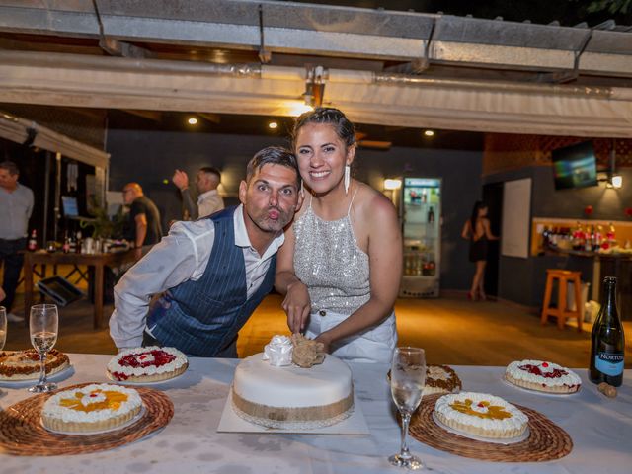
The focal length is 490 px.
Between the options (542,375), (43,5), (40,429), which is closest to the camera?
(40,429)

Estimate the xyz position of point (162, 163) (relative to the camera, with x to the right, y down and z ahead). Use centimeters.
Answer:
(-349, -167, 1117)

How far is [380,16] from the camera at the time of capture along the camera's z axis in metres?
2.89

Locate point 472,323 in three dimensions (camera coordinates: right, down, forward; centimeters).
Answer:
(243, 134, 761)

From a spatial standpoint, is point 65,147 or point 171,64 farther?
point 65,147

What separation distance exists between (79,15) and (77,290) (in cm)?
632

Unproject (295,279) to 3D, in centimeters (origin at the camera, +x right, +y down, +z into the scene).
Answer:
(-9, 19, 222)

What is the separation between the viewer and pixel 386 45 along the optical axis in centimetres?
302

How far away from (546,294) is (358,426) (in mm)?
7105

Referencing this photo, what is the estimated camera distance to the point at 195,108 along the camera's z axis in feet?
9.73

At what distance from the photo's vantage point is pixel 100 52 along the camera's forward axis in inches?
140

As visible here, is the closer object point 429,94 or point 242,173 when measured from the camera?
point 429,94

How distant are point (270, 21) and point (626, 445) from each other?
266 cm

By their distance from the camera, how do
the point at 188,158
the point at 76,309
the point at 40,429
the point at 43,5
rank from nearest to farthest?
the point at 40,429 < the point at 43,5 < the point at 76,309 < the point at 188,158

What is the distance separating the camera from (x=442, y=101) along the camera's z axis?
3.00m

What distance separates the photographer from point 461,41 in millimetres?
3072

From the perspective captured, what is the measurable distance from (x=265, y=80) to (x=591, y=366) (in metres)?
2.24

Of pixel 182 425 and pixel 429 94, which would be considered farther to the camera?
pixel 429 94

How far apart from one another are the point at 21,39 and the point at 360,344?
320 centimetres

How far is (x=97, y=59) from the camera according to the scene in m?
2.82

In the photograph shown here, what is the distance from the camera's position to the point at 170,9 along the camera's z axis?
282cm

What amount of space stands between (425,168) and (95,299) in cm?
776

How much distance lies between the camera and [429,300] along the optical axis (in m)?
10.1
